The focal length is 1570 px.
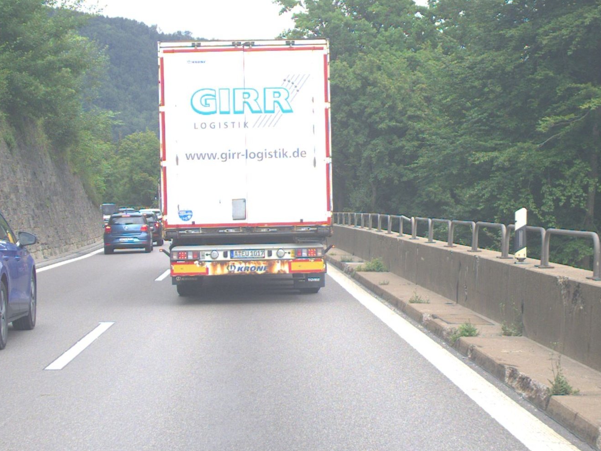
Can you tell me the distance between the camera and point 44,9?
50915 mm

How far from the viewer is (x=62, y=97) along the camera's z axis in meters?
50.7

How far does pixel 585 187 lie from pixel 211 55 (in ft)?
112

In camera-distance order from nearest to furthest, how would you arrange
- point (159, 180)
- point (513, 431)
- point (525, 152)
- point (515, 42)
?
1. point (513, 431)
2. point (159, 180)
3. point (525, 152)
4. point (515, 42)

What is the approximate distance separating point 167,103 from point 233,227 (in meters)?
2.01

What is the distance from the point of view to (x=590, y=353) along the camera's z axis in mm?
13491

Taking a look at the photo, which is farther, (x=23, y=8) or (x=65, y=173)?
(x=65, y=173)

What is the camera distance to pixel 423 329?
60.8ft

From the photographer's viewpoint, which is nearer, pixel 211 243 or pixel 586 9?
pixel 211 243

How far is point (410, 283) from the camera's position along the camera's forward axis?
26350 millimetres

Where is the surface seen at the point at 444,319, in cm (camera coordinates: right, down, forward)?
(173, 112, 1890)

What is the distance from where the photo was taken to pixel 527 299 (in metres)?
16.6

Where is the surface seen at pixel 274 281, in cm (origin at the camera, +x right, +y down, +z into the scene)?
(-41, 88, 2456)

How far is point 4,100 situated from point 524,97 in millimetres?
19886

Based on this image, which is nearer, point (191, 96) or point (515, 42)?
point (191, 96)

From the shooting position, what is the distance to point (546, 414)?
11394 millimetres

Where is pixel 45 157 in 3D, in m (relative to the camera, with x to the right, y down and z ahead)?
(-8.82, -2.34, 53.90)

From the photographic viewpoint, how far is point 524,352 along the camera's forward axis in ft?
47.3

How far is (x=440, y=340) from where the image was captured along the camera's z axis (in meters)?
17.1

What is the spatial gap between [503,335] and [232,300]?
933 cm

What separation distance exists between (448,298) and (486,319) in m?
3.81

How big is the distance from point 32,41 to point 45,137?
530 centimetres

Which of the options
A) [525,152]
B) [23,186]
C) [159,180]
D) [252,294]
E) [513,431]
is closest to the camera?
[513,431]
